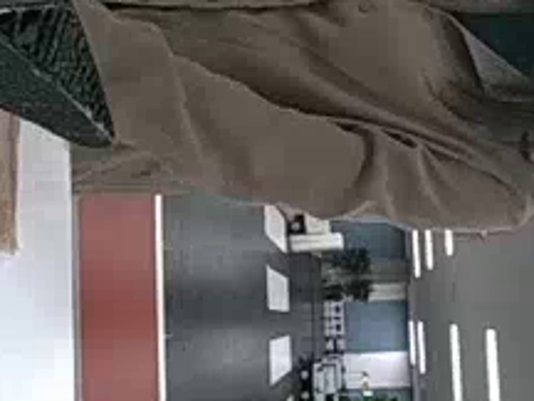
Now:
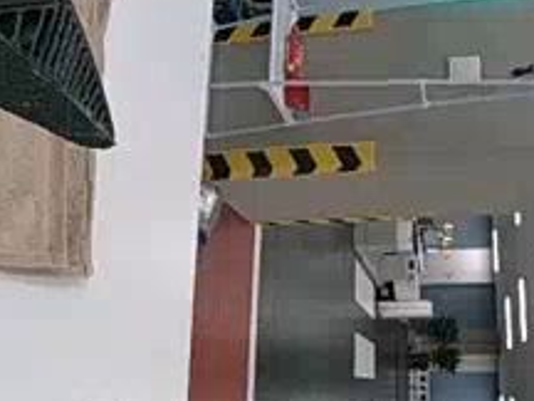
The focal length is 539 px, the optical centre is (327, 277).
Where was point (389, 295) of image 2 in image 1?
[300, 229]
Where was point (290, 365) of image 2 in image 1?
[200, 301]
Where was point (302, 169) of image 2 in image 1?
hidden
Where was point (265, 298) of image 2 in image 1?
[170, 235]
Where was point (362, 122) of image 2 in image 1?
hidden
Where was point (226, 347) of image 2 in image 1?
[131, 286]
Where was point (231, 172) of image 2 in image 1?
hidden
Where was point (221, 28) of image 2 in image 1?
out of view
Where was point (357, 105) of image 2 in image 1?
hidden
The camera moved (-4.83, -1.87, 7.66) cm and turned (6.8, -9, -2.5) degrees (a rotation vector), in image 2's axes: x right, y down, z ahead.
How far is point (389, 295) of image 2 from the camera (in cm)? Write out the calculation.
Match in image 1: (300, 229)
Lens distortion: small
Corrected for the turn = (300, 229) rotated by (-6.8, 9, 2.5) degrees = (386, 294)
Shift in x = 386 - 389 = -3 px, too small to triangulate
Depth by eye ≈ 937.0 cm
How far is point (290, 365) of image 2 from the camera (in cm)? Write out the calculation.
Match in image 1: (200, 301)
Lens distortion: small
Corrected for the turn = (200, 301) rotated by (-6.8, 9, 2.5) degrees = (284, 361)
Shift in x = 284 - 290 = -6 px, too small to triangulate
Depth by eye ≈ 385.4 cm
